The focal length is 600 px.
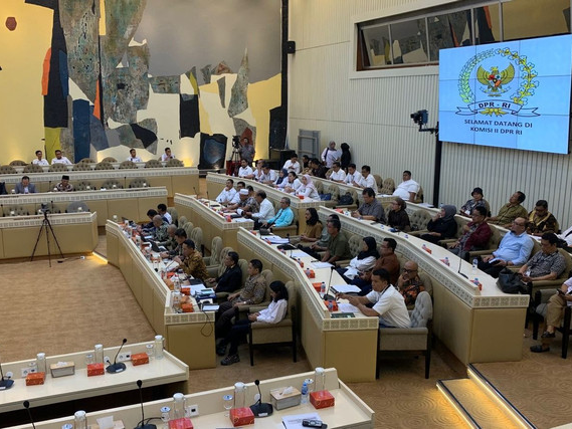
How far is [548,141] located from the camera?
9327 millimetres

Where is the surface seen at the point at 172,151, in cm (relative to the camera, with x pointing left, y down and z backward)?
(359, -201, -1904)

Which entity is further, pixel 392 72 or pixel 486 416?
pixel 392 72

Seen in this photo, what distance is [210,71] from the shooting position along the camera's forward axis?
1903cm

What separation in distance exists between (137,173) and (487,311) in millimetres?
11036

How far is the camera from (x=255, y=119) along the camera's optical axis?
65.2ft

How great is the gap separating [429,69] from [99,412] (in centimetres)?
1053

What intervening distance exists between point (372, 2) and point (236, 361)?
1083 cm

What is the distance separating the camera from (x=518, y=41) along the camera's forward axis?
31.8 feet

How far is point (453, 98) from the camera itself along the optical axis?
11453 mm

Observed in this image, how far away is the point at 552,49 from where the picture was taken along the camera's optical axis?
355 inches

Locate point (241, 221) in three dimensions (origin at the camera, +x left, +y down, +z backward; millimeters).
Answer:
(742, 118, -10077)

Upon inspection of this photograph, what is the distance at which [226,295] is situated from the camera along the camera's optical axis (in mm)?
7420

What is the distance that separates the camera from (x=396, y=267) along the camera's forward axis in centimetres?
722

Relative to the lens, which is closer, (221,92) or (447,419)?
(447,419)

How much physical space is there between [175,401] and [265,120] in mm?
16410

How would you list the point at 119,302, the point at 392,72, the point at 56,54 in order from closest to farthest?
the point at 119,302 → the point at 392,72 → the point at 56,54

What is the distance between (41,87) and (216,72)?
17.1 ft

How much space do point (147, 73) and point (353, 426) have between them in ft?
52.4

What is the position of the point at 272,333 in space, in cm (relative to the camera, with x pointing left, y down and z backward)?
(14, 128, -645)

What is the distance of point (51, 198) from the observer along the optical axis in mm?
12525

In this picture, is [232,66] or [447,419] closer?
[447,419]

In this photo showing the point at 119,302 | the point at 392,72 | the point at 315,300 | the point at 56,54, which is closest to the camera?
the point at 315,300
